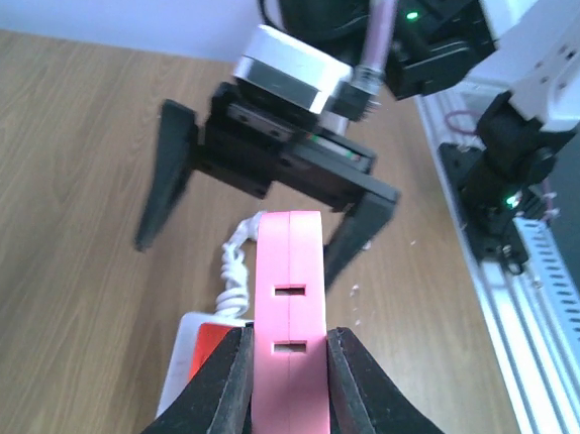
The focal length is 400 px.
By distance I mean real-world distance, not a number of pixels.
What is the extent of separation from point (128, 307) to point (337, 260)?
24.3cm

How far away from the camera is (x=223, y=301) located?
356 mm

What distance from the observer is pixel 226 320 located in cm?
34.5

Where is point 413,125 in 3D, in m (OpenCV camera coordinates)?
(0.193, -0.143, 0.617)

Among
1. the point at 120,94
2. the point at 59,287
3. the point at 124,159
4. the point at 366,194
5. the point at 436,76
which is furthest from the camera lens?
the point at 120,94

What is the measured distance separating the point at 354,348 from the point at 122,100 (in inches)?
21.87

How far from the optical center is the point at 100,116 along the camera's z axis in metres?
0.515

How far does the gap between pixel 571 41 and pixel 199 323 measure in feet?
1.375

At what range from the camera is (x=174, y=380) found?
1.015 ft

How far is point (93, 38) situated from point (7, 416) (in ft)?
1.927

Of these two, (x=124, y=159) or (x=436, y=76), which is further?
(x=124, y=159)

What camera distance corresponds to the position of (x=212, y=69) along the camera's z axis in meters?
0.621

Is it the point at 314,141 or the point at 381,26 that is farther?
the point at 314,141

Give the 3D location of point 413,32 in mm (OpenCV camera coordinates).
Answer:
(83, -124, 263)

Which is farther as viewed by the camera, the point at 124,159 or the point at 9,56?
the point at 9,56

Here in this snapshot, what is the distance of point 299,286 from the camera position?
0.094 metres

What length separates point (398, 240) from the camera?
46.9 centimetres

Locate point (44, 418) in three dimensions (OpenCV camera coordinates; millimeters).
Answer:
(-189, 155, 303)

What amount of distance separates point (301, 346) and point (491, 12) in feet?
0.889

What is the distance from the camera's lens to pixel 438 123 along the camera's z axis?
0.625 m

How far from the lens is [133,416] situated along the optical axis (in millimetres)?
315

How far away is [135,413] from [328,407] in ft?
0.962

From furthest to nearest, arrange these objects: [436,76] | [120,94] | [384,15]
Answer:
1. [120,94]
2. [436,76]
3. [384,15]
